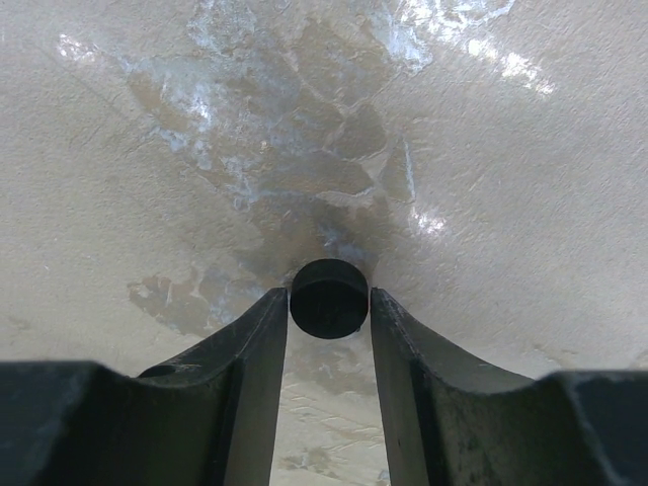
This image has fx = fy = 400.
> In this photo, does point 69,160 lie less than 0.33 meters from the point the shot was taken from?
yes
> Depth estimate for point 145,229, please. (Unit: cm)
14.7 centimeters
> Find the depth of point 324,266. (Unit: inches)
5.8 inches
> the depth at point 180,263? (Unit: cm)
15.4 centimeters
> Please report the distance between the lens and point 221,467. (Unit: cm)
6.6 centimeters
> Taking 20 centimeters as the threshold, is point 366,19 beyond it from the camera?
no
